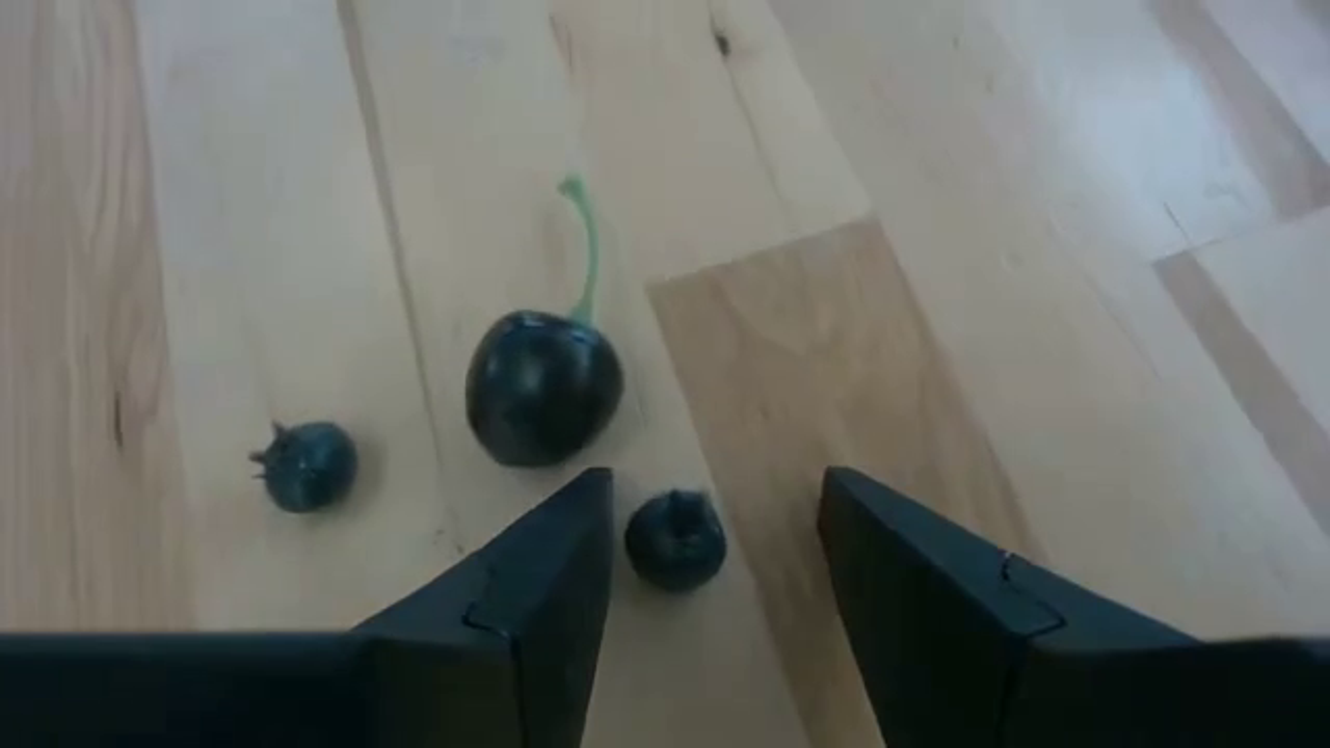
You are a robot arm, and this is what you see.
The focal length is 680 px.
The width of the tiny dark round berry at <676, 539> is 0.015m.
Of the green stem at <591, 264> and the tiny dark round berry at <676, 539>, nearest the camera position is the tiny dark round berry.
